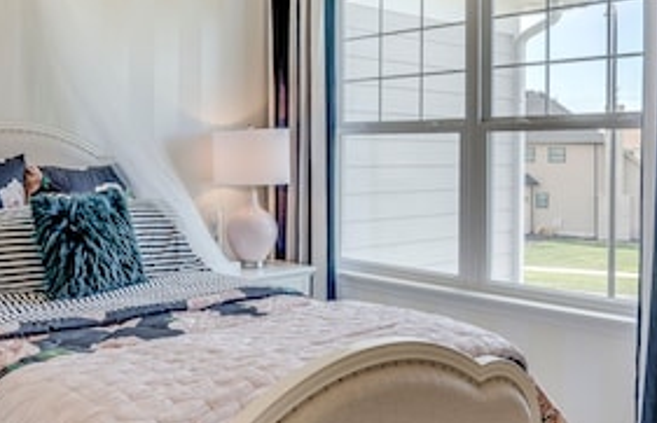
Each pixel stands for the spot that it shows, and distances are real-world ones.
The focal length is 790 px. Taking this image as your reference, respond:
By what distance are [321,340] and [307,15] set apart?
2.48 meters

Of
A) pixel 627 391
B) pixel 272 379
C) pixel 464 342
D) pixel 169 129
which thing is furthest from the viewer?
pixel 169 129

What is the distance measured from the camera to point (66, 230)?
2821 millimetres

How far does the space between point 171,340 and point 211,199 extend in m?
2.11

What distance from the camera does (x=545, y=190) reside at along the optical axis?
12.5ft

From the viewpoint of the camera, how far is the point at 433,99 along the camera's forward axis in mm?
4138

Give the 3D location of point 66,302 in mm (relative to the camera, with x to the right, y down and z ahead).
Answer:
(-916, 319, 2680)

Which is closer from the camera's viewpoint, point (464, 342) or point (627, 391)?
point (464, 342)

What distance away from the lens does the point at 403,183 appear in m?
4.31

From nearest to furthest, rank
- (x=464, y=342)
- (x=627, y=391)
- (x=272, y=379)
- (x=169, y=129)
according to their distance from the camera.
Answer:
(x=272, y=379) → (x=464, y=342) → (x=627, y=391) → (x=169, y=129)

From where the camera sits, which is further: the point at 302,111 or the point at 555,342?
the point at 302,111

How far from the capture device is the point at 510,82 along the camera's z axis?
3846mm

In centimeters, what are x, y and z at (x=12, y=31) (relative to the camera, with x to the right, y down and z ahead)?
(-142, -81, 336)

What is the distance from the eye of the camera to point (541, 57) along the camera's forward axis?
3735 mm

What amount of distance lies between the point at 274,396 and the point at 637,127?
238 centimetres

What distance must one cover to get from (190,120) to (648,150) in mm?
2215

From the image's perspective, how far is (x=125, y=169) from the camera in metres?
3.51

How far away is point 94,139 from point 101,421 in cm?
215

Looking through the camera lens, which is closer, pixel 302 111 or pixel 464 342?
pixel 464 342

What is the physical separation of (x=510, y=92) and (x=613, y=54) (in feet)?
1.60

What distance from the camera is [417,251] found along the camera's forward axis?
425cm

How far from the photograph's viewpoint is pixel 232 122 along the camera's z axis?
14.7 ft

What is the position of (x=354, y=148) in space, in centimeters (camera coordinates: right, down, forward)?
(13, -36, 453)
